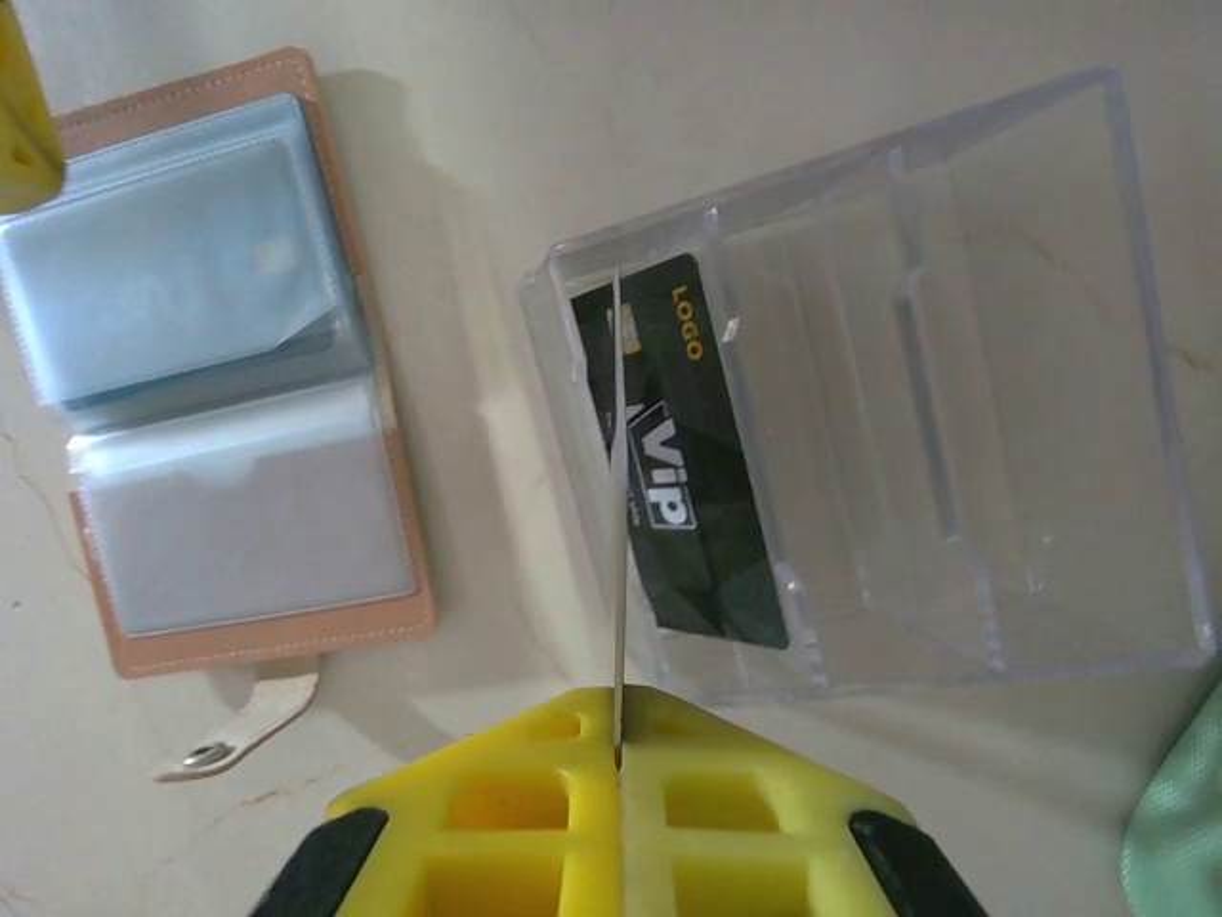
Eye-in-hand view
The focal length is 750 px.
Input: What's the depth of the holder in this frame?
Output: Estimated at 20.0cm.
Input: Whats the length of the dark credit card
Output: 8.4cm end to end.
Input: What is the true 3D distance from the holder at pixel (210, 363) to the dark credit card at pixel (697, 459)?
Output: Estimated: 13.4cm.
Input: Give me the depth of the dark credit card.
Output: Looks like 16.2cm.
